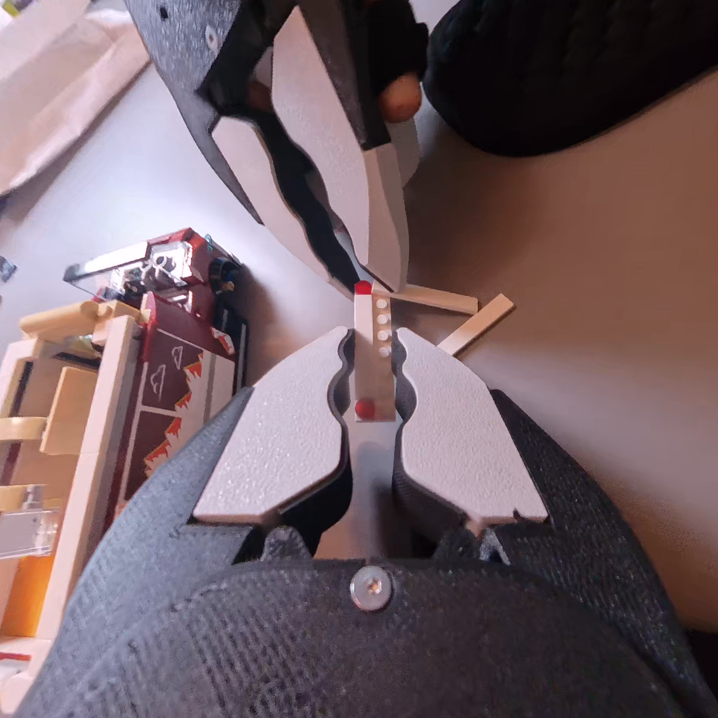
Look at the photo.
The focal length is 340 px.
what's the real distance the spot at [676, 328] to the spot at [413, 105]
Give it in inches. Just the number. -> 5.1
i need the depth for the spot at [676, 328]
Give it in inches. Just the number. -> 4.9
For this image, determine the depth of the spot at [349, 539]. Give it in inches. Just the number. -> 5.6
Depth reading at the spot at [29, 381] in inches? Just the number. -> 5.7
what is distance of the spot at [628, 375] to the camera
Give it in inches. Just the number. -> 4.9
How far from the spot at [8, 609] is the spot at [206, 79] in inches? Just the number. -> 8.0
